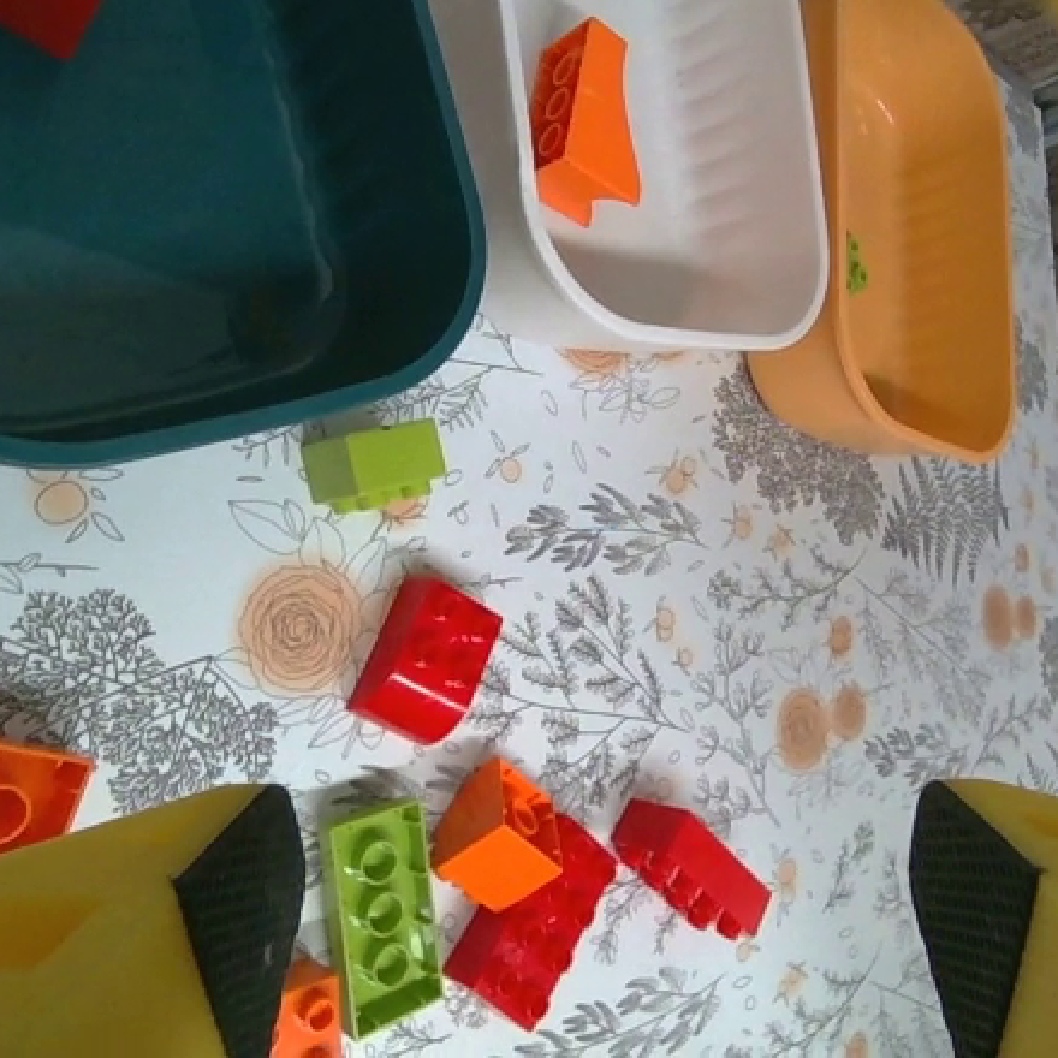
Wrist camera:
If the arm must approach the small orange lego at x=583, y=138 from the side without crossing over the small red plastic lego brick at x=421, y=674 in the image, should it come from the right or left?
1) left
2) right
2
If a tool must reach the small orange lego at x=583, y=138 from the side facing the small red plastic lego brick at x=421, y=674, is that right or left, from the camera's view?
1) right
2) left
2
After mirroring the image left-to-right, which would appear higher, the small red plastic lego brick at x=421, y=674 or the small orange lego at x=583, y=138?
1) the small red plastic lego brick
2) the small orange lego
2
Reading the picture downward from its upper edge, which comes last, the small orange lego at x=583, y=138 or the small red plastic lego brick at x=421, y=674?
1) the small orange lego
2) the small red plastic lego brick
2
